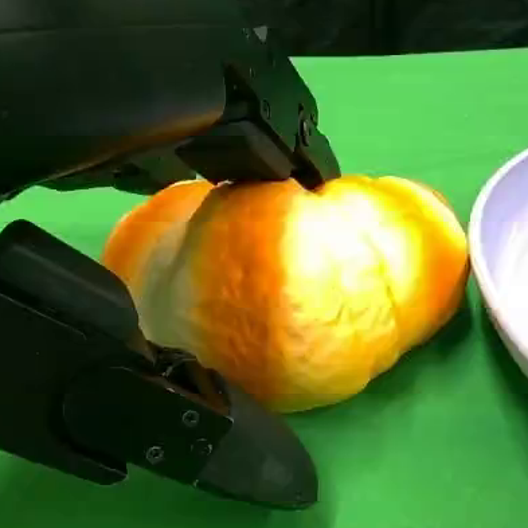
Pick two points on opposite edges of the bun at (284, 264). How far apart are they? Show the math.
Physical size ≈ 5.2 cm
Endpoints: (282, 182), (288, 412)
Size in pixels = sqrt((288 - 282)^2 + (412 - 182)^2) = 230 px
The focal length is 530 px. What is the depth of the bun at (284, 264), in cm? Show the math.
Depth = focal length * physical size / size in pixels = 530 * 5.2 / 230 = 12.0 cm
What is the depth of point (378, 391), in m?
0.14
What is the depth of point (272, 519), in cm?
11.0
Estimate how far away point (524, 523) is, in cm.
10.2
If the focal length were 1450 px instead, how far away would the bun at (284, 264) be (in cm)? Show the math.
Depth = focal length * physical size / size in pixels = 1450 * 5.2 / 230 = 32.8 cm
